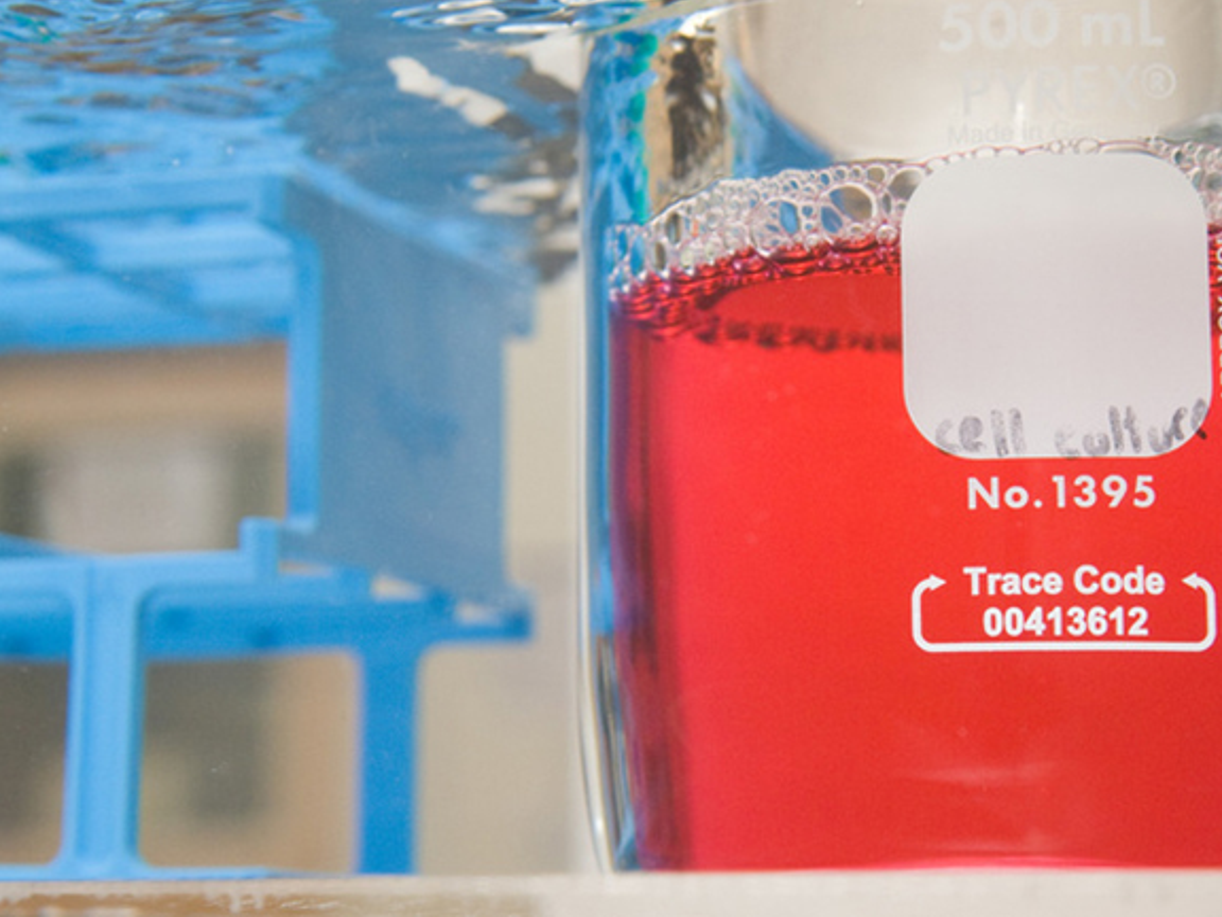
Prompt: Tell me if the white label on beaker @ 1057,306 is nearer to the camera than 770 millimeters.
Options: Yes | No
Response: Yes

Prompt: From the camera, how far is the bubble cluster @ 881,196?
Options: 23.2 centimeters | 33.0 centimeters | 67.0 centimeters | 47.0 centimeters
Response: 33.0 centimeters

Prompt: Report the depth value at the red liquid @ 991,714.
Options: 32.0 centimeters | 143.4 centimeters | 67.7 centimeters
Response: 32.0 centimeters

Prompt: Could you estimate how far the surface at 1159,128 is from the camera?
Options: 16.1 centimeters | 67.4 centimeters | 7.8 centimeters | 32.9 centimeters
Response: 32.9 centimeters

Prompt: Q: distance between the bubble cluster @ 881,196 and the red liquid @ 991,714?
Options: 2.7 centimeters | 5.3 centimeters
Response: 5.3 centimeters

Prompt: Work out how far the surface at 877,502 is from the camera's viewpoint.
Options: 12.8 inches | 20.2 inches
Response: 12.8 inches

